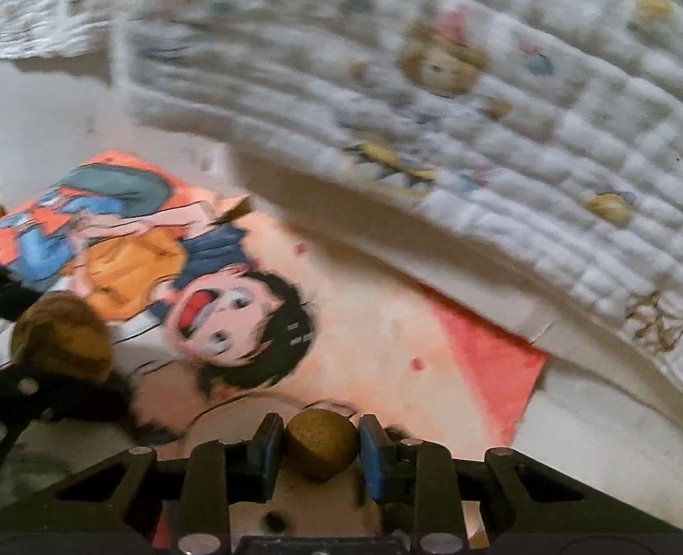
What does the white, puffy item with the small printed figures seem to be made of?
Quilted fabric

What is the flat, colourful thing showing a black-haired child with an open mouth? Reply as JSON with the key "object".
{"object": "cartoon illustration"}

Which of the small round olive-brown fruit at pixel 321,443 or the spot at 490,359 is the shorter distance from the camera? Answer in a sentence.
Depth-wise, of the small round olive-brown fruit at pixel 321,443 and the spot at 490,359, the nearer is the small round olive-brown fruit at pixel 321,443.

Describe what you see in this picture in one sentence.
My black gripper holds a small round brown object above a colourful cartoon illustration, with a white quilted cloth printed with little figures lying nearby and another round brown object at the left.

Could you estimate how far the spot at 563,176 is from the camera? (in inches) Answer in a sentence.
The image puts the spot at 563,176 at a depth of 5.1 inches.

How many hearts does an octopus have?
An octopus has three hearts.

